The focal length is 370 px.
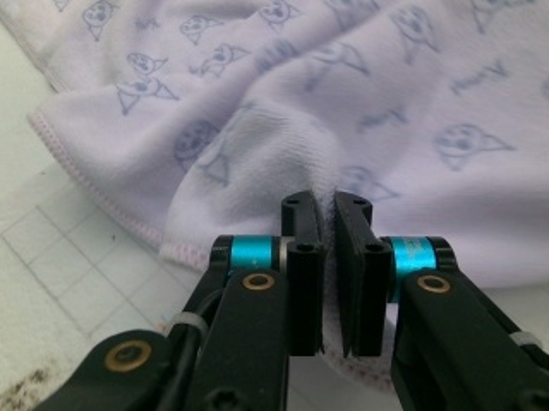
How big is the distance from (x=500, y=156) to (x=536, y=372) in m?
0.104

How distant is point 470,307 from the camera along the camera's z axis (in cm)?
6.3

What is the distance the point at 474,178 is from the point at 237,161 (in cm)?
8.2

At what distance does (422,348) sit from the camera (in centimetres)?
6.3

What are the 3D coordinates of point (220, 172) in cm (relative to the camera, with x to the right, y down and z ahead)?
(-1.9, -1.2, 13.3)

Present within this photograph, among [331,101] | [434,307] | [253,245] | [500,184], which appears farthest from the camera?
[331,101]

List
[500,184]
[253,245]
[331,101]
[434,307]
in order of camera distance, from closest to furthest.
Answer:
1. [434,307]
2. [253,245]
3. [500,184]
4. [331,101]

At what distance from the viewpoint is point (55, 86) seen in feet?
0.753

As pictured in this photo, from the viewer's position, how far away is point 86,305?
0.160m

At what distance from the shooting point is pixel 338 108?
147 millimetres

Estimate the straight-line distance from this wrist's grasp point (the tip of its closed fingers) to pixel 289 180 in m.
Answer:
0.021

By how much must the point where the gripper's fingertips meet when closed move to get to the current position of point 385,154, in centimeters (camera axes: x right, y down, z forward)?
(3.0, -2.7, 3.1)

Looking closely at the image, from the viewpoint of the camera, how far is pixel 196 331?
6.3 centimetres

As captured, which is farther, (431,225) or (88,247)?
(88,247)

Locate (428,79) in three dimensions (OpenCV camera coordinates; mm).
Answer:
(66, -54, 156)

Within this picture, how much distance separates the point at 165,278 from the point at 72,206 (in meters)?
0.064

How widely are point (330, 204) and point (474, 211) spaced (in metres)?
0.054

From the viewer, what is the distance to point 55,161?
200mm

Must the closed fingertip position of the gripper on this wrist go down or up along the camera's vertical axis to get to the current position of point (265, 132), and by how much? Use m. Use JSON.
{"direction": "up", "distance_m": 0.033}

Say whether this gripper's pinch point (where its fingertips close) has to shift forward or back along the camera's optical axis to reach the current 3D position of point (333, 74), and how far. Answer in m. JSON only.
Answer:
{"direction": "forward", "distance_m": 0.035}

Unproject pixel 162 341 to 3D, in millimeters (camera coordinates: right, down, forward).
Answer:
(-17, 21, 58)

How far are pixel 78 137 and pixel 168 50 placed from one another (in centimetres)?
12.2

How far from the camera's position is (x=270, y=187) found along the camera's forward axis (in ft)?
0.418

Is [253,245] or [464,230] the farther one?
[464,230]

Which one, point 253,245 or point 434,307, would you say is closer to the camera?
point 434,307

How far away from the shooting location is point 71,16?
26.7 cm
